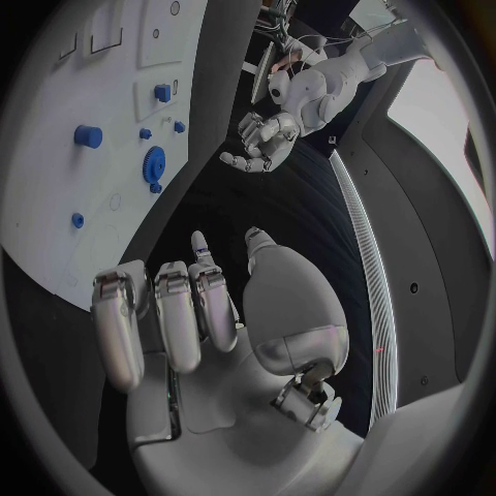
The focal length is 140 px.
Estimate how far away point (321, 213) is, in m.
1.387
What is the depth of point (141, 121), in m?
0.145
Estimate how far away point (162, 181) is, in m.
0.285
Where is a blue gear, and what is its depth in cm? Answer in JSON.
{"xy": [154, 164], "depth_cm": 21.2}
